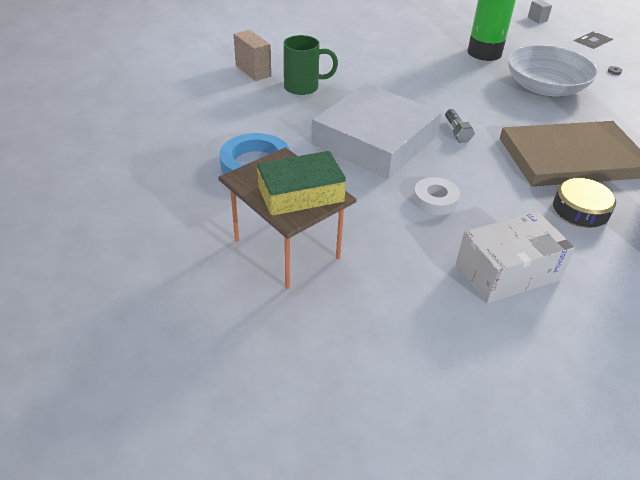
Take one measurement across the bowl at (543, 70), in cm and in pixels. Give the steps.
True span ≈ 18.0 cm
Endpoints: (510, 70), (597, 70)
Span in the image = 597 − 510 = 87 px
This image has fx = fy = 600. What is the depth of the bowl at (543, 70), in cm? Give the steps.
Distance = focal length × true span ÷ span in the image = 600 × 18.0 ÷ 87 = 124.1 cm
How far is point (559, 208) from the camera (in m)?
0.91
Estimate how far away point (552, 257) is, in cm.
76.6
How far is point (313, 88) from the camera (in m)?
1.16
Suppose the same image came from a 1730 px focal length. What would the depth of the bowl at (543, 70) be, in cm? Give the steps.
Distance = focal length × true span ÷ span in the image = 1730 × 18.0 ÷ 87 = 357.9 cm
